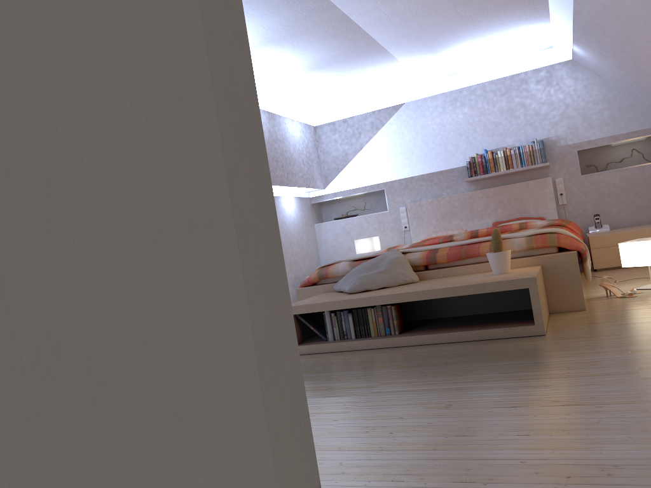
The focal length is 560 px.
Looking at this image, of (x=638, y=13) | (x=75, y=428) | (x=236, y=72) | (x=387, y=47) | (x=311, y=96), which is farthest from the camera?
(x=311, y=96)

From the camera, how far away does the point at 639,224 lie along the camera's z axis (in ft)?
19.4

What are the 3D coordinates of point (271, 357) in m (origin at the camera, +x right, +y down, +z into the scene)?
(-0.13, 0.27, 1.36)

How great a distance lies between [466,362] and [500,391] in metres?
0.52

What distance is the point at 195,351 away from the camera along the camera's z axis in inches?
53.8

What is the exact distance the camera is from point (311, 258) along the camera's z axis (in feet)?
23.5

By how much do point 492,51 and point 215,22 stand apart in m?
5.22

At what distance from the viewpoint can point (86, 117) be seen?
146 cm

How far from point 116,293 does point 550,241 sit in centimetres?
286

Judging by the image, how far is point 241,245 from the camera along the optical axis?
132 centimetres

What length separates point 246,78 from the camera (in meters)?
1.46

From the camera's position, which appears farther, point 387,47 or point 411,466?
point 387,47

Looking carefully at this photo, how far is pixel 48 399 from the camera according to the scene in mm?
1575

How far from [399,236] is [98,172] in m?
5.70

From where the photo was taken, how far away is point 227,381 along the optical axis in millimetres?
1335

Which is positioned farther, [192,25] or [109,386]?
[109,386]

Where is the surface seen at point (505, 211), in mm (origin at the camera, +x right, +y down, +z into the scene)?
(2029, -361, 6346)

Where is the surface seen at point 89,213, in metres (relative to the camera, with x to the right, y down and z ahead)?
(-0.62, -0.08, 1.48)

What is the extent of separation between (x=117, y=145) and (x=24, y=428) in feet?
2.87

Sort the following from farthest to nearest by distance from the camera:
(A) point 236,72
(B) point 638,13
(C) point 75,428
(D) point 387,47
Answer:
(D) point 387,47 > (B) point 638,13 > (C) point 75,428 > (A) point 236,72

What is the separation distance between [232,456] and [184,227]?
0.56 meters

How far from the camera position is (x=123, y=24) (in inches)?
54.9

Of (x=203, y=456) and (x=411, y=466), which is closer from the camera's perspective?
(x=203, y=456)
